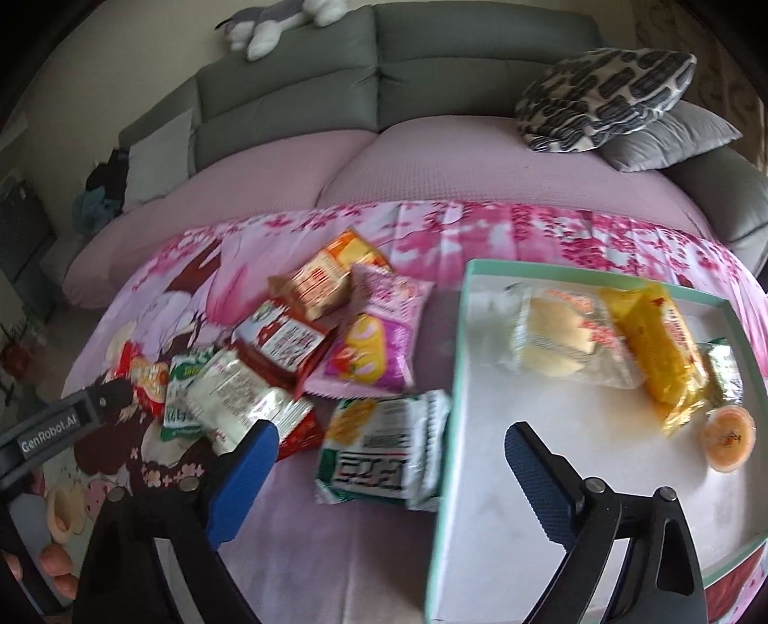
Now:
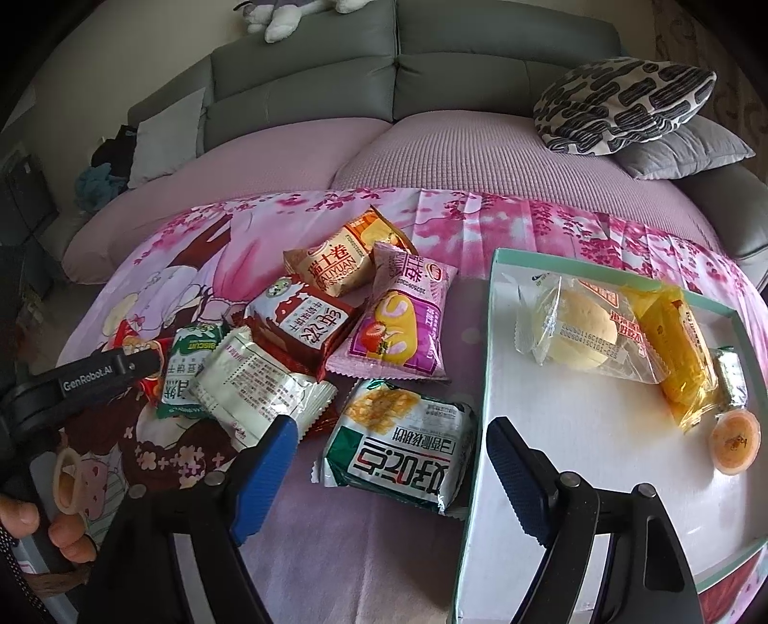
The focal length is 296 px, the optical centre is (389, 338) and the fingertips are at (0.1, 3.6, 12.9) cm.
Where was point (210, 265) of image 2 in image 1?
[202, 291]
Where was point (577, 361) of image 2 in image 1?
[551, 368]
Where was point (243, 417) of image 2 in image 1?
[225, 425]
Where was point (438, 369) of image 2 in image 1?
[407, 386]
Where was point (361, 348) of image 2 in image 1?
[335, 369]
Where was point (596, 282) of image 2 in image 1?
[574, 286]
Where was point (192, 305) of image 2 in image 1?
[188, 331]
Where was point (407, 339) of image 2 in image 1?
[375, 359]
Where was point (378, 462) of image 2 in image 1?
[353, 472]
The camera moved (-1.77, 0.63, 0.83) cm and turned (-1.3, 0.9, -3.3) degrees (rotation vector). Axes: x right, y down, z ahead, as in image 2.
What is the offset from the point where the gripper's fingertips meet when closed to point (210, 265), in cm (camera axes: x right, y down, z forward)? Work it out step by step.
Same point in image 1: (202, 291)
Lens distortion: too large to triangulate
Depth: about 25.7 cm
Right of the camera: about -18.5 cm
Down from the camera: about -7.5 cm
From the fingertips = (right, down, depth) - fingertips = (-18.5, -7.5, 25.7) - (0.1, 3.6, 12.9) = (-18.6, -11.1, 12.8) cm
Would the fingertips close on that exact spot? no
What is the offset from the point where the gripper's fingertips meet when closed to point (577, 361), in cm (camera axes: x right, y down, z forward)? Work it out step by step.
Same point in image 1: (551, 368)
Lens distortion: too large to triangulate
Depth: about 13.9 cm
Right of the camera: about 10.4 cm
Down from the camera: about 1.2 cm
From the fingertips = (right, down, depth) - fingertips = (10.4, 1.2, 13.9) - (0.1, 3.6, 12.9) = (10.3, -2.4, 1.0) cm
Would the fingertips close on that exact spot? no
